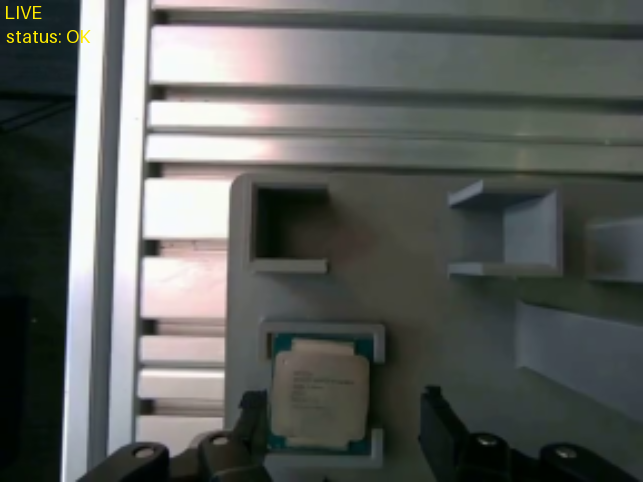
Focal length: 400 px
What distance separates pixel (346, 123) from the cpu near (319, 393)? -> That's roughly 13.2 cm.
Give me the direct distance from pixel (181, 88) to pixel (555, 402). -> My estimate is 24.6 cm.
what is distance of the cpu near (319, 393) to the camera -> Looks like 17.7 cm.
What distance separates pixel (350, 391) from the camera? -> 17.7 cm.
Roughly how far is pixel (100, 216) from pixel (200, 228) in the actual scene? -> They're about 5.2 cm apart.
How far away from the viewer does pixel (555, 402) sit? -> Close to 19.4 cm.
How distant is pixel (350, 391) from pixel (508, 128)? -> About 15.4 cm.
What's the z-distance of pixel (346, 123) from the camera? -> Pixel (346, 123) sits about 20.5 cm away.
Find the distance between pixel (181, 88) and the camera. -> Pixel (181, 88) sits about 20.7 cm away.
